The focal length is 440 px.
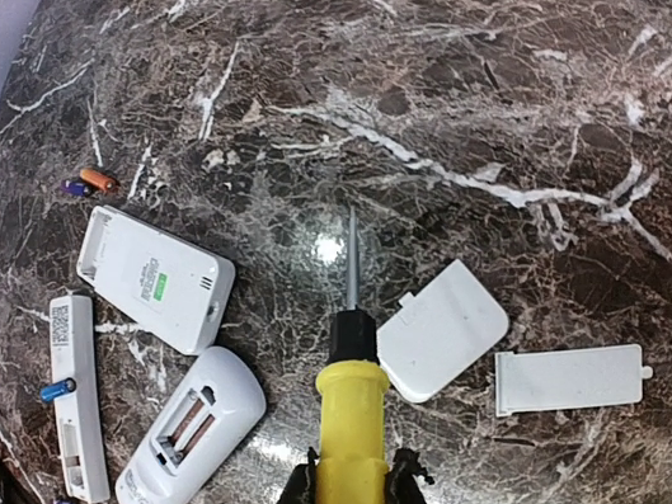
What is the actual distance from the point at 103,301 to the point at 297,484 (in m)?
0.252

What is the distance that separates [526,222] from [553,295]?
3.2 cm

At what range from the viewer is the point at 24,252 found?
346 mm

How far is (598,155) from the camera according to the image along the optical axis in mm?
159

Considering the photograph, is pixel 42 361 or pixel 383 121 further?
pixel 42 361

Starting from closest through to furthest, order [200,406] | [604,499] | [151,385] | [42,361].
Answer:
[604,499] → [200,406] → [151,385] → [42,361]

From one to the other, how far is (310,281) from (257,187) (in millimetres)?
62

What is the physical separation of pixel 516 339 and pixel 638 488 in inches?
3.40

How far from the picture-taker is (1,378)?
346 millimetres

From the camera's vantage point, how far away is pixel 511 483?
6.06 inches

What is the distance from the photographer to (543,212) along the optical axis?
167 mm

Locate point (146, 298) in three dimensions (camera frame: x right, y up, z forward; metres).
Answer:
(-0.108, -0.026, 0.231)

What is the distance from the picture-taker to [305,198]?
216 millimetres

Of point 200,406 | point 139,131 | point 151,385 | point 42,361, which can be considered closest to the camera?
point 200,406

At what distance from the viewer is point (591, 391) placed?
0.146 m

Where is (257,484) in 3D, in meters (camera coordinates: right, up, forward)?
(-0.042, -0.122, 0.204)

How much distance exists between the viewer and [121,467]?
0.250 metres

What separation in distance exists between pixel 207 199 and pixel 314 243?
0.254 ft

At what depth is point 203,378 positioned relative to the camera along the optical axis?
20.3cm

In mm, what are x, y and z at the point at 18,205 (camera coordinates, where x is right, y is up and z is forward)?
(-330, 50, 368)

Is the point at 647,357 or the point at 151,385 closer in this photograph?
the point at 647,357

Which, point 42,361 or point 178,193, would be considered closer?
point 178,193

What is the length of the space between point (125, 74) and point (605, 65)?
1.110 ft
